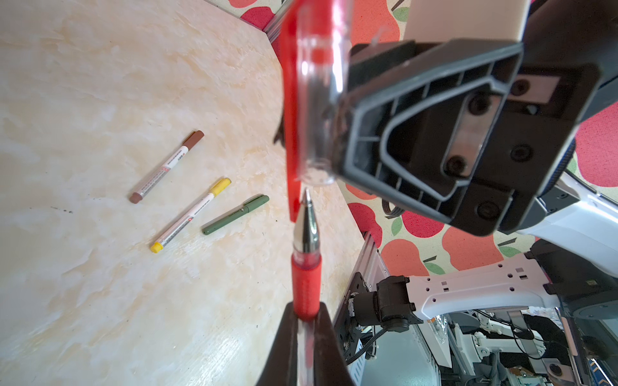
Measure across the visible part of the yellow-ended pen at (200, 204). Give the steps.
Actual size ≈ 14.0 cm
Endpoints: (152, 251), (228, 178)
Size in pixels = √((228 − 152)² + (251 − 178)²) = 105 px
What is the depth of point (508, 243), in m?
0.605
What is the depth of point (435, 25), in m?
0.098
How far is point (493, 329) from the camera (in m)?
1.068
